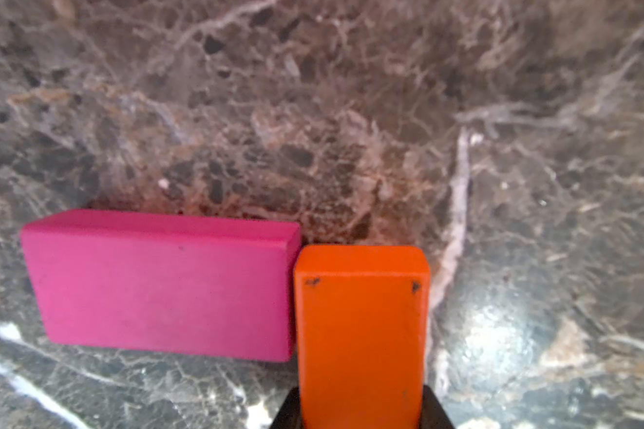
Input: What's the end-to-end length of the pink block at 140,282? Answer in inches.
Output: 2.4 inches
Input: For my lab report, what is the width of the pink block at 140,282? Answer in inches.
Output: 1.2 inches
